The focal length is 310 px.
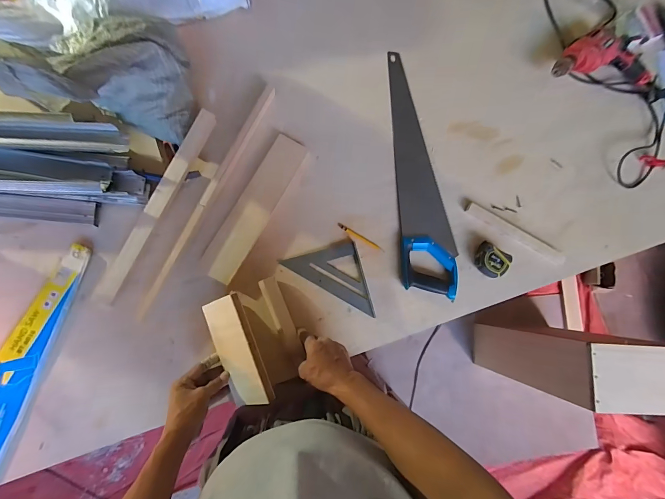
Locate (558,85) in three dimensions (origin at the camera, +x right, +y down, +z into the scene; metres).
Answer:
(0.561, -0.406, 0.775)

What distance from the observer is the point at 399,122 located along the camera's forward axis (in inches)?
30.61

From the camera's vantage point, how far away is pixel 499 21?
0.825 m

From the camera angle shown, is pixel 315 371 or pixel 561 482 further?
pixel 561 482

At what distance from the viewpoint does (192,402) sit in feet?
1.830

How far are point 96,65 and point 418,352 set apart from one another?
1464 millimetres

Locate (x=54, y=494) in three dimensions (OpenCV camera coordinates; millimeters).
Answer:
(-1072, 943, 1228)

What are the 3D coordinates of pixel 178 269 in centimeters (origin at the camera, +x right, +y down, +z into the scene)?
(-32.6, 4.3, 66.6)

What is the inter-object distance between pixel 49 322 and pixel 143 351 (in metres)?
0.191

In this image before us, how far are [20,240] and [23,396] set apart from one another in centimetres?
31.2

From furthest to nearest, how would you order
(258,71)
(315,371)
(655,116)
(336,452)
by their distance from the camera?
(655,116) → (258,71) → (315,371) → (336,452)

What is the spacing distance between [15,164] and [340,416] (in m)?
0.837

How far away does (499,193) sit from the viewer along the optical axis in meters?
0.789

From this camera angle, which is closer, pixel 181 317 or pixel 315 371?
pixel 315 371

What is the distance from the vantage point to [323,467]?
1.238 feet

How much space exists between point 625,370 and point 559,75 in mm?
1131

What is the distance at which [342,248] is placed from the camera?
727 mm

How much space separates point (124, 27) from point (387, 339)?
2.690ft

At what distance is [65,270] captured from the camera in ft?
2.135

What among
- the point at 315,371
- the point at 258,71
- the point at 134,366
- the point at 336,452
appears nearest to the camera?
the point at 336,452

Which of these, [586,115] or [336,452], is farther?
[586,115]

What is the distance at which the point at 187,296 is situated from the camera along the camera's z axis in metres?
0.666

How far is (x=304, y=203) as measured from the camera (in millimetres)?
729
